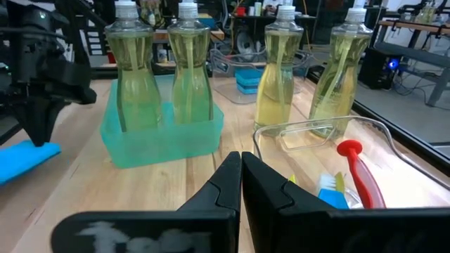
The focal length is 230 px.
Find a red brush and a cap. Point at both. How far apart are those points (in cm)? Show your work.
Red brush: at (350, 147), depth ≈ 28.7 cm
Cap: at (122, 10), depth ≈ 29.2 cm
Difference in the image plane ≈ 33.8 cm
Depth difference = 29.2 - 28.7 = 0.5 cm
Straight-line distance = √(difference in the image plane² + depth difference²) = √(33.8² + 0.5²) = 33.8 cm
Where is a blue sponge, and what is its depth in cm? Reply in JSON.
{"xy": [21, 157], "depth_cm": 29.8}
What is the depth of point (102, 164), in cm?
35.6
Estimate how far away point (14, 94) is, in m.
0.30
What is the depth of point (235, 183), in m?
0.07
